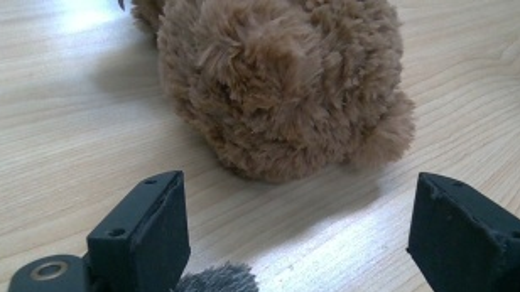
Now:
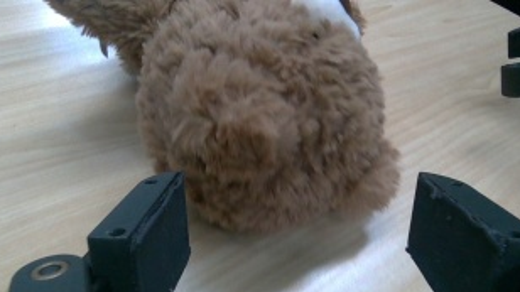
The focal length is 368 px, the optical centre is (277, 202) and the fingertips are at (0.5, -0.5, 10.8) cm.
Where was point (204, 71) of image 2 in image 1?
out of view
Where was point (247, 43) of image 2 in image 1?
out of view
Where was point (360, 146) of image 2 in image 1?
[380, 85]
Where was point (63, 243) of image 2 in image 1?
[81, 184]
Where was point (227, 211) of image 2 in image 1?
[246, 149]
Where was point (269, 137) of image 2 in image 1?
[295, 60]
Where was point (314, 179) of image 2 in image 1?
[334, 116]
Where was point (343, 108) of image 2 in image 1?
[366, 43]
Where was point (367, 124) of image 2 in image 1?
[387, 62]
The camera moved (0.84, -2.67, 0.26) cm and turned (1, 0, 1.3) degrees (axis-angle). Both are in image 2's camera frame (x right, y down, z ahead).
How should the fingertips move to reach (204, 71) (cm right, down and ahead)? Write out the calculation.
In image 1: out of view, so can't triangulate
Estimated depth: about 14.1 cm
Right of the camera = (x - centre x) * depth / focal length = (204 - 277) * 14.1 / 368 = -2.8 cm
Down from the camera = (y - centre y) * depth / focal length = (71 - 202) * 14.1 / 368 = -5.0 cm
From the fingertips = (right, down, depth) - fingertips = (-2.8, -5.0, 14.1) - (0.5, -0.5, 10.8) = (-3.3, -4.5, 3.3) cm
Would the fingertips close on that exact spot? no
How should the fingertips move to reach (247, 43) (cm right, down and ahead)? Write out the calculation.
In image 1: out of view, so can't triangulate
Estimated depth: about 15.0 cm
Right of the camera = (x - centre x) * depth / focal length = (247 - 277) * 15.0 / 368 = -1.2 cm
Down from the camera = (y - centre y) * depth / focal length = (43 - 202) * 15.0 / 368 = -6.5 cm
From the fingertips = (right, down, depth) - fingertips = (-1.2, -6.5, 15.0) - (0.5, -0.5, 10.8) = (-1.7, -6.0, 4.2) cm
Would the fingertips close on that exact spot? no
